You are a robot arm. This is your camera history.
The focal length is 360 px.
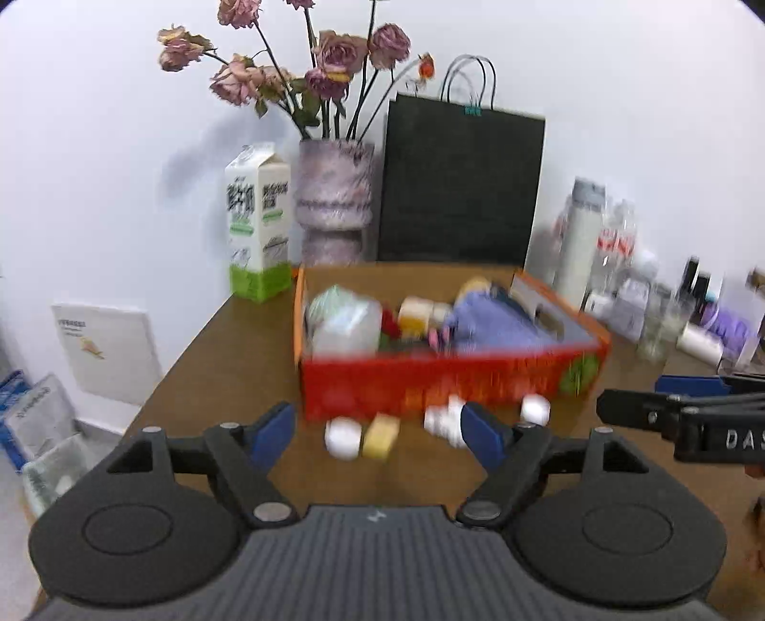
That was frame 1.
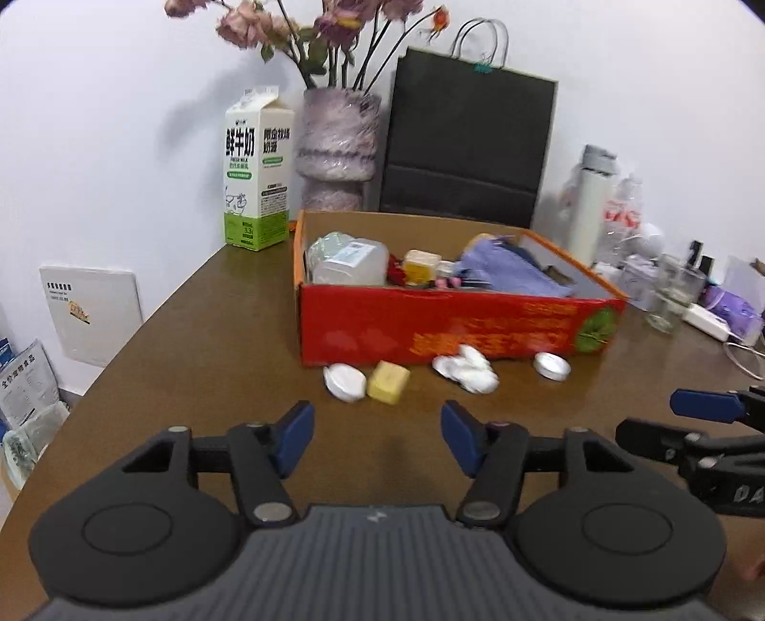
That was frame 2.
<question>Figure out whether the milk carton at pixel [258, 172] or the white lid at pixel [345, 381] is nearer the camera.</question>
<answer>The white lid.</answer>
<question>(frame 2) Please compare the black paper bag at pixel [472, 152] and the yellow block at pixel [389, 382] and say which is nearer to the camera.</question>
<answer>The yellow block.</answer>
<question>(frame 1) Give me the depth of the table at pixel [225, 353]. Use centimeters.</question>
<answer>39 centimetres.</answer>
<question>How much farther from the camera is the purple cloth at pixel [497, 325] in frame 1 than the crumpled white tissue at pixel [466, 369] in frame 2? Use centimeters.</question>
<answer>11 centimetres.</answer>
